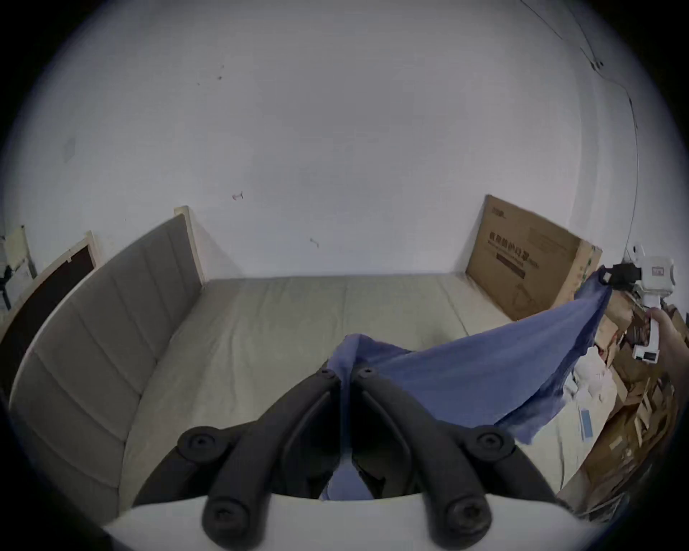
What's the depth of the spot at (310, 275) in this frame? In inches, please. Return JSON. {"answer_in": 38.7}
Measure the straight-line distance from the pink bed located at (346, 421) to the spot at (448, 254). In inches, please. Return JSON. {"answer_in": null}
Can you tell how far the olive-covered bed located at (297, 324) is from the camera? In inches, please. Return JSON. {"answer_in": 27.2}
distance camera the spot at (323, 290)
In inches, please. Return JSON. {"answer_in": 34.7}
